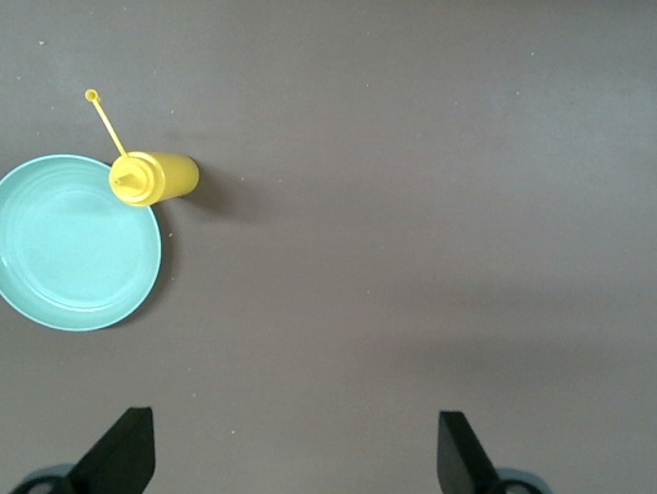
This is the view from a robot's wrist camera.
<question>From this vantage point, how far off is point (211, 264)?
A) 837 mm B) 388 mm C) 264 mm D) 570 mm</question>
<answer>D</answer>
<question>What distance separates point (337, 141) from the camera?
A) 547 mm B) 338 mm C) 883 mm</question>
<answer>A</answer>
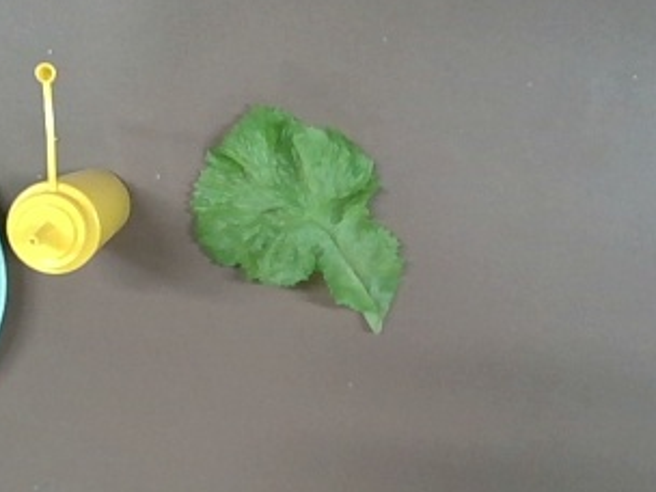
<question>From this vantage point, how far off is point (600, 449)?
A) 605 mm B) 153 mm C) 77 mm D) 304 mm</question>
<answer>A</answer>
<question>What distance separates point (342, 134) from the camera?
A) 264 mm B) 2529 mm C) 560 mm D) 1190 mm</question>
<answer>C</answer>
